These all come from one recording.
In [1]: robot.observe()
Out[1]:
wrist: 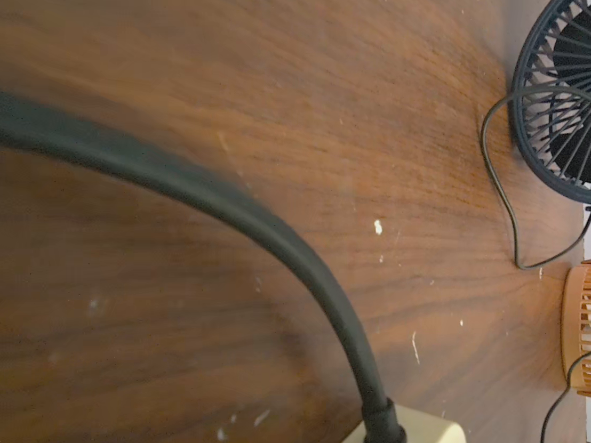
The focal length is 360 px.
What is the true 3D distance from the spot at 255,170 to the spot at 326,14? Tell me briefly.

Around 0.057 m, point to point.

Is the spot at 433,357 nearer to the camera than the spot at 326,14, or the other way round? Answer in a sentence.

The spot at 326,14 is closer.

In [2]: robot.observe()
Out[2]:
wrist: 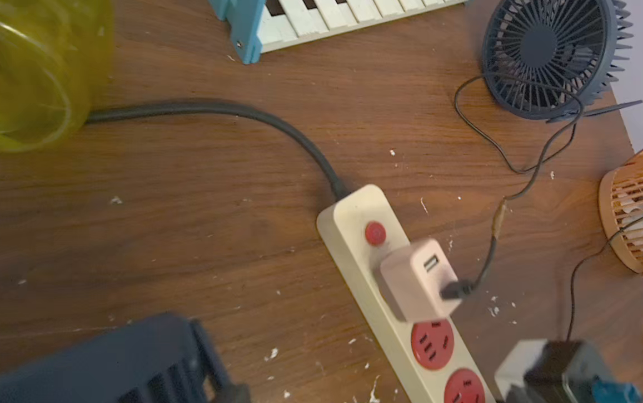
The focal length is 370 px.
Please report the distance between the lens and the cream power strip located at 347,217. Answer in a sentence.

That's 0.255 m.

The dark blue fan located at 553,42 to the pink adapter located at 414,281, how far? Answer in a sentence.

That's roughly 0.267 m.

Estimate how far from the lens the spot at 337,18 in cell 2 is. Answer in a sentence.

Its depth is about 0.309 m.

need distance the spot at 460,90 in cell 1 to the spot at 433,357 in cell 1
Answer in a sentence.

My estimate is 0.129 m.

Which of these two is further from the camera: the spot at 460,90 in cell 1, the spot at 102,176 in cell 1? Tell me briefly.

the spot at 460,90 in cell 1

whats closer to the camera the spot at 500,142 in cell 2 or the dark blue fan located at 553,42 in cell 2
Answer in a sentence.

That would be the dark blue fan located at 553,42 in cell 2.

